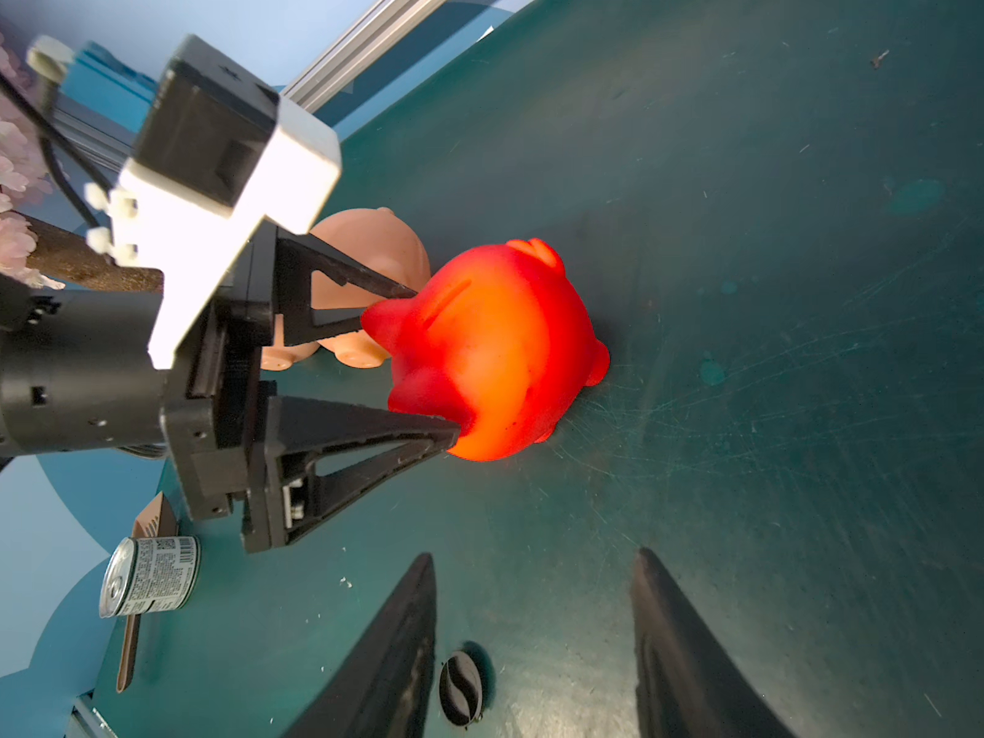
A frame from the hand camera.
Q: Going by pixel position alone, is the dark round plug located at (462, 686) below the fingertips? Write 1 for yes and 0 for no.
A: 1
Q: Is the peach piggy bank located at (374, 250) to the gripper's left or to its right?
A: left
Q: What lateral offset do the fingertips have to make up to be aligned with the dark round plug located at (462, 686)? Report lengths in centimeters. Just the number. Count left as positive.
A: 3.8
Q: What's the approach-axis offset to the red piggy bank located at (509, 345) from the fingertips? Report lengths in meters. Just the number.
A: 0.115
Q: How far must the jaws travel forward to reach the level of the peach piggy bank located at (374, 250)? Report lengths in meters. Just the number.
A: 0.246
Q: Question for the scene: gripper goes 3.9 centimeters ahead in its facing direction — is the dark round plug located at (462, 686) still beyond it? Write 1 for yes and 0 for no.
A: 1
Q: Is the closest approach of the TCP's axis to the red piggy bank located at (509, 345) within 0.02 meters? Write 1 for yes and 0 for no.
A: 1
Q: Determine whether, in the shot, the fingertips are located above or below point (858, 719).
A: above
